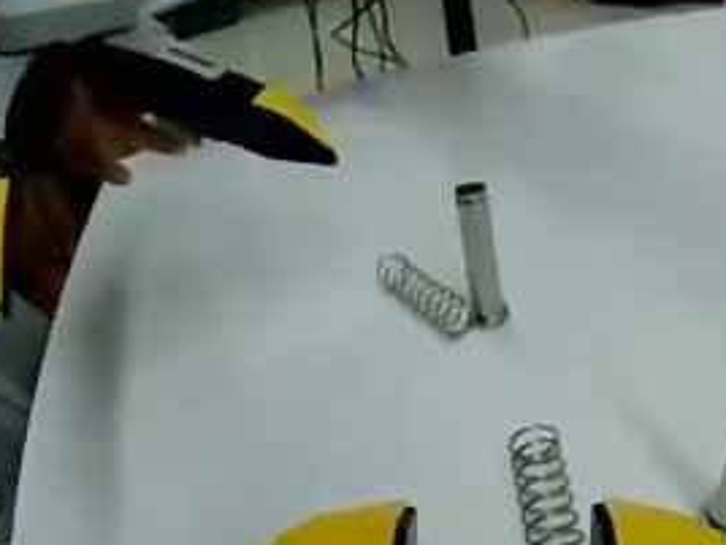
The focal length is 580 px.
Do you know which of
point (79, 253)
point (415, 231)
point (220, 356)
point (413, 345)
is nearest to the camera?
point (413, 345)

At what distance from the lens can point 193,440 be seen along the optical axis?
0.673ft

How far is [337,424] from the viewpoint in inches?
7.74

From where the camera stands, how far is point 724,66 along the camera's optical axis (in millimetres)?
427

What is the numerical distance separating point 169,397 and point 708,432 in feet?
0.668

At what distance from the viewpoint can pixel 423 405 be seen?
0.194 m

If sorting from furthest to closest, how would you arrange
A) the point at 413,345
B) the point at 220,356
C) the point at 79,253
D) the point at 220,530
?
the point at 79,253
the point at 220,356
the point at 413,345
the point at 220,530

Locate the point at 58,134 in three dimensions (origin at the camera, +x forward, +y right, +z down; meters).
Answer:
(0.257, -0.158, -0.067)

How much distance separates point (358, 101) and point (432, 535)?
16.95 inches

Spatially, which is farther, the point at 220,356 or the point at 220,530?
the point at 220,356

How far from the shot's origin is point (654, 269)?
221mm

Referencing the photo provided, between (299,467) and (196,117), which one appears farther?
(196,117)

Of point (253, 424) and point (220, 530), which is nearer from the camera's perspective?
point (220, 530)

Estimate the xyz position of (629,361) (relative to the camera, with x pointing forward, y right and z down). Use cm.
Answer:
(18.3, 9.2, 3.2)

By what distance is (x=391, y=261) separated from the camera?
252 mm

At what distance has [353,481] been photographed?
0.174 m

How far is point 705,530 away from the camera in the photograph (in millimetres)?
78

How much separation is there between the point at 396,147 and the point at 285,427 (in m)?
0.245

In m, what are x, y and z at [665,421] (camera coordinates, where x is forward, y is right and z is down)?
(0.159, 0.093, 0.048)

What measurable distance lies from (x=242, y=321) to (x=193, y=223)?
13.1 centimetres

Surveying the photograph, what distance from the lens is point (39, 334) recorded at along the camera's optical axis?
0.303m

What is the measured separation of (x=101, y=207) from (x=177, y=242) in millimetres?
146

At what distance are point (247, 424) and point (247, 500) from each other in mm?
35
